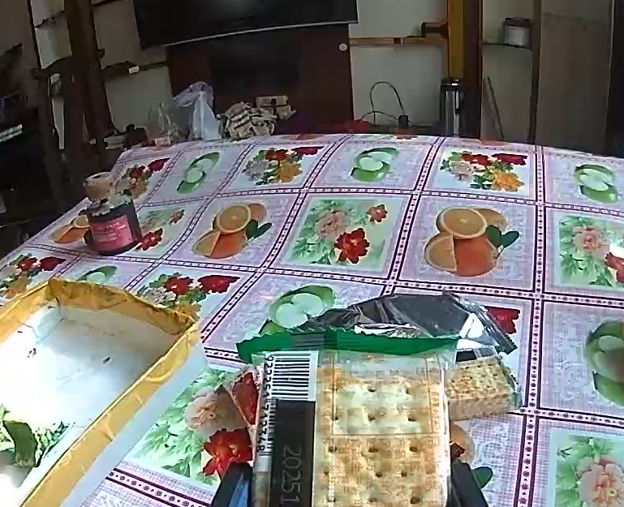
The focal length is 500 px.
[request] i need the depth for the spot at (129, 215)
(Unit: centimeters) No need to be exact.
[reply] approximately 54 cm
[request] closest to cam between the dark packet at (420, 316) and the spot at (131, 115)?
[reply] the dark packet at (420, 316)
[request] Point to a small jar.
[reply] (112, 223)
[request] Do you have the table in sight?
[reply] yes
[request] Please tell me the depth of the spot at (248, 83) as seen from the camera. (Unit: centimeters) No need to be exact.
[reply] approximately 258 cm
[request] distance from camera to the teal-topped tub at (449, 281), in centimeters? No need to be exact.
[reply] not in the image
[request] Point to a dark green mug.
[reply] not in this picture
